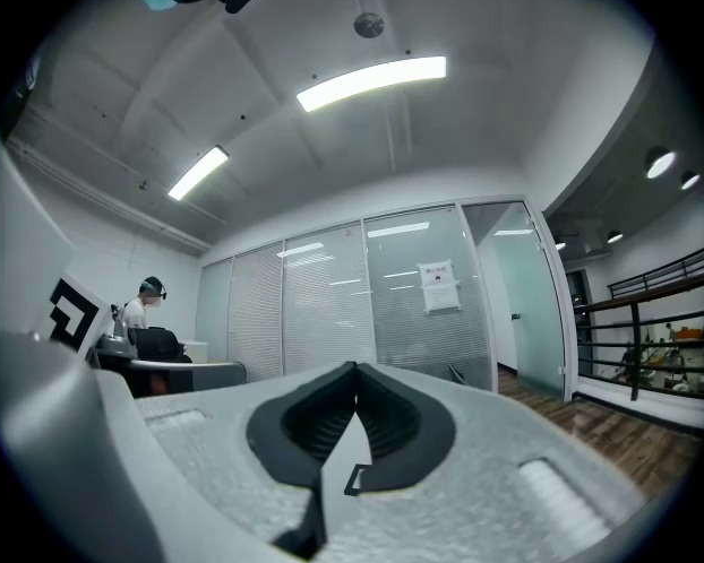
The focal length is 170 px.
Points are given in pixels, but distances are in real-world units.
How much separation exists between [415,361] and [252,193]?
12.256 ft

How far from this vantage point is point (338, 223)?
2.07m

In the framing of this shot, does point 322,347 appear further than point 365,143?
No

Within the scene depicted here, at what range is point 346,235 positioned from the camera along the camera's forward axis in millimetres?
2013

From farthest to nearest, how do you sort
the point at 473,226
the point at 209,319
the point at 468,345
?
the point at 209,319
the point at 473,226
the point at 468,345

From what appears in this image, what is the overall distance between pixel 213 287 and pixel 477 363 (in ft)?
13.13

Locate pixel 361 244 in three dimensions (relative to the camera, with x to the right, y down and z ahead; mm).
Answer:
(110, -420, 1929)

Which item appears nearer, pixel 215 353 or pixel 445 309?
pixel 445 309

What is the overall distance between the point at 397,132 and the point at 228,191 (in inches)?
123.04

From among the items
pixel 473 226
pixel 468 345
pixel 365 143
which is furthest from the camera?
pixel 365 143

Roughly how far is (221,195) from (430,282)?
3.86 m

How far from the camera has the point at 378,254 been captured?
1.84 metres

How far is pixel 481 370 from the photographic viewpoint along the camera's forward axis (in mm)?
1288

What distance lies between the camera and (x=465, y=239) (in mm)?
1597

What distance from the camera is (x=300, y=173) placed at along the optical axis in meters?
2.58

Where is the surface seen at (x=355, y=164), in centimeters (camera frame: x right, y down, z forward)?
(5.6, -174.7, 226.9)

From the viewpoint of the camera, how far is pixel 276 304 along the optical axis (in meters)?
2.10

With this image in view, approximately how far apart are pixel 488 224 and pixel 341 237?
175.0 cm

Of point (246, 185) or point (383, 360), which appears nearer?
point (383, 360)

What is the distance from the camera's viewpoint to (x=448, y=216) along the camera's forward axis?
1703 mm

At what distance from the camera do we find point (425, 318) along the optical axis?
5.112 ft

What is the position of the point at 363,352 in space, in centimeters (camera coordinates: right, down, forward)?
(11.9, 71.2, 165.4)

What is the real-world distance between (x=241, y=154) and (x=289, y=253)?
1.89 metres
